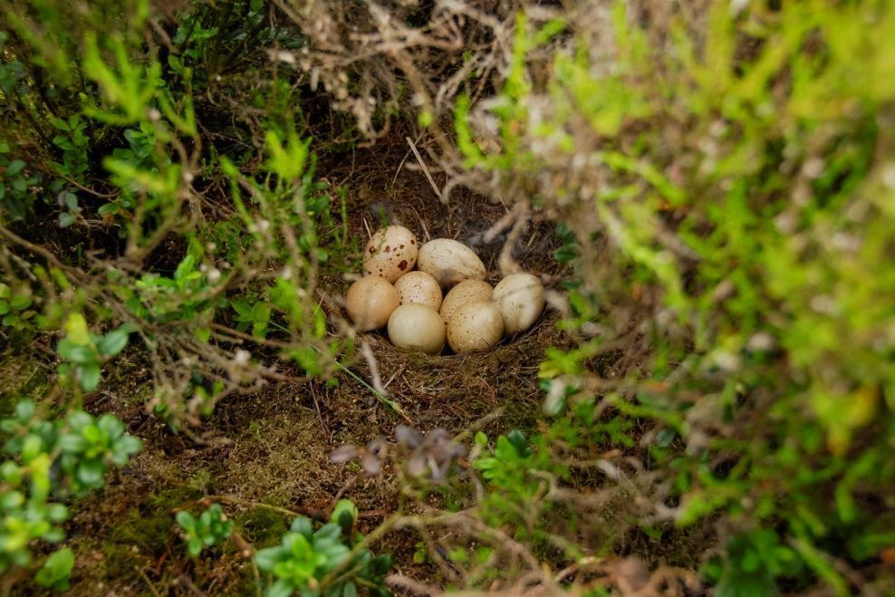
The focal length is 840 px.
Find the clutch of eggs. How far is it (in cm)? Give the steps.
Pixel: (427, 302)
Opposite edges: (352, 284), (539, 316)
Span in the image = √((539 − 352)² + (316 − 284)²) = 190 px
Physical span ≈ 11.6 cm
Depth = focal length × physical span / span in the image = 840 × 11.6 / 190 = 51.3 cm
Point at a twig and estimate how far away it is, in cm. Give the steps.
Pixel: (426, 170)
Opposite edges: (407, 137), (445, 204)
Span in the image = √((445 − 407)² + (204 − 137)²) = 77 px
Physical span ≈ 5.2 cm
Depth = focal length × physical span / span in the image = 840 × 5.2 / 77 = 56.7 cm
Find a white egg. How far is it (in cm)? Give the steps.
Pixel: (450, 262)
Opposite edges: (418, 254), (486, 272)
Span in the image = √((486 − 418)² + (272 − 254)²) = 70 px
Physical span ≈ 4.5 cm
Depth = focal length × physical span / span in the image = 840 × 4.5 / 70 = 54.0 cm
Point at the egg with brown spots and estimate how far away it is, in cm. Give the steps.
Pixel: (475, 328)
Opposite edges: (447, 343), (500, 314)
Span in the image = √((500 − 447)² + (343 − 314)²) = 60 px
Physical span ≈ 3.6 cm
Depth = focal length × physical span / span in the image = 840 × 3.6 / 60 = 50.4 cm
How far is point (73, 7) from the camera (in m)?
0.386
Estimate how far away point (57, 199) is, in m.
0.432
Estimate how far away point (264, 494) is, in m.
0.426
